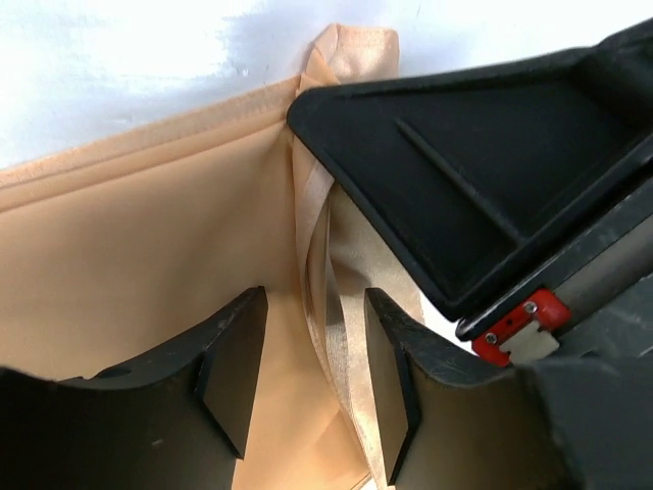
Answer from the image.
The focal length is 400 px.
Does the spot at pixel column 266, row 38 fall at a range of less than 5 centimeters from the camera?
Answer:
no
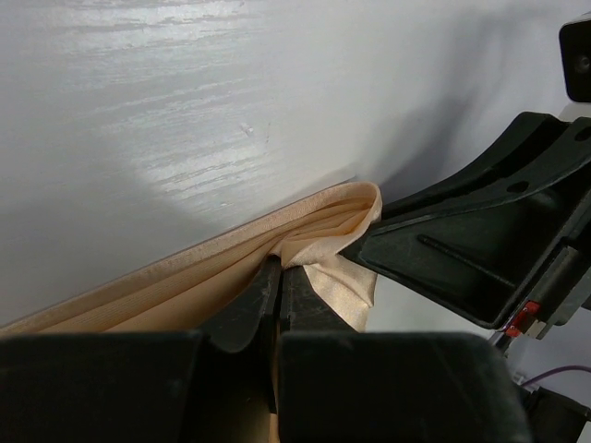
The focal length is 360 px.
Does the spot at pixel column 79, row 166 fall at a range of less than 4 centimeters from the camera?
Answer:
no
